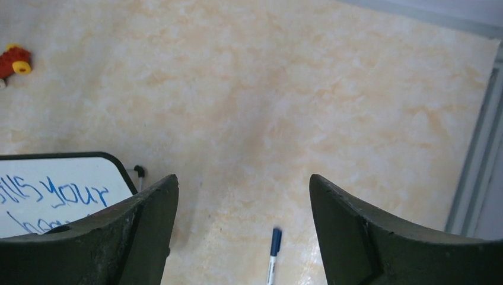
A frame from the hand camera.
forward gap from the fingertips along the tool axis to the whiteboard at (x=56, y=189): 8.6 cm
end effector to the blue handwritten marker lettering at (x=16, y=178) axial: 9.4 cm
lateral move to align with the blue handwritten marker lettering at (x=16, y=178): left: 29.3 cm
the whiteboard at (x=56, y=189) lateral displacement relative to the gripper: left: 24.6 cm
